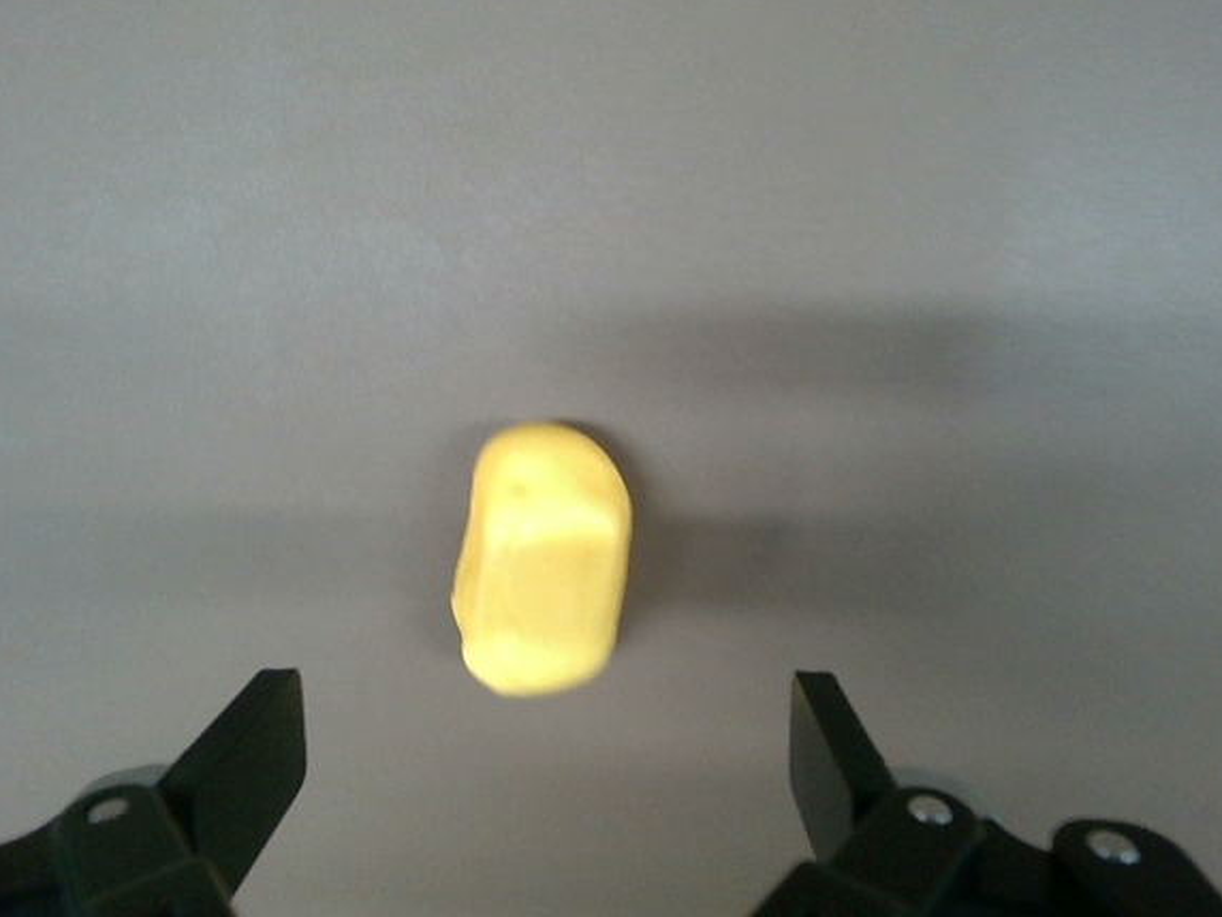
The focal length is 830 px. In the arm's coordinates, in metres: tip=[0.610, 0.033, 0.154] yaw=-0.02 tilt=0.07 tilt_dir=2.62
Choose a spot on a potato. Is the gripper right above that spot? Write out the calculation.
Potato: at (541, 586)
Where the gripper would land: (588, 595)
Offset right in the image ≈ -0.014 m
Offset up in the image ≈ 0.004 m
Image right, in the arm's axes = (cos(yaw), sin(yaw)) = (cos(-0.02), sin(-0.02)) = (1.000, -0.020)
Image up, in the arm's axes = (-sin(yaw), cos(yaw)) = (0.020, 1.000)
Move = offset right × image right + offset up × image up = -0.014 × (1.000, -0.020) + 0.004 × (0.020, 1.000) = (-0.014, 0.004) m
Target = tip + move = (0.610, 0.033) + (-0.014, 0.004) = (0.596, 0.037) m
Length of the move = √((-0.014)² + 0.004²) = 0.015 m
Lined up (within 0.02 m)? 0.015 < 0.02, so yes
